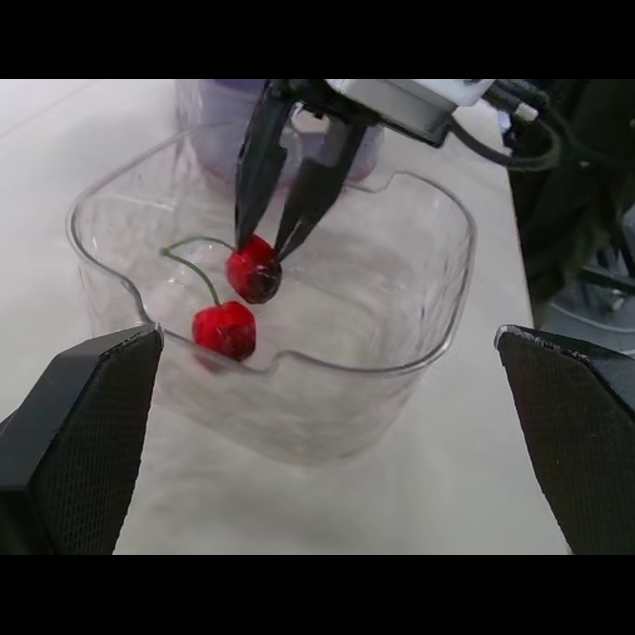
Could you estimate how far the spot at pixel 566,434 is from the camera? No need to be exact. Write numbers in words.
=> Eight centimetres
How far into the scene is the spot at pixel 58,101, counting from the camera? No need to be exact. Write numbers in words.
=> Forty-one centimetres
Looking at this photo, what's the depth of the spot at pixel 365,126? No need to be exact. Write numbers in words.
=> Twenty-two centimetres
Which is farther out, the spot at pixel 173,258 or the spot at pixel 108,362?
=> The spot at pixel 173,258
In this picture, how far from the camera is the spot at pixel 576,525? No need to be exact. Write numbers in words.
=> Eight centimetres
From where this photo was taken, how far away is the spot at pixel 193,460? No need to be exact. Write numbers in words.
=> Twenty centimetres
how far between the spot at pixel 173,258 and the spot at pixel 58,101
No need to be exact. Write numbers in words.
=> Twenty-four centimetres
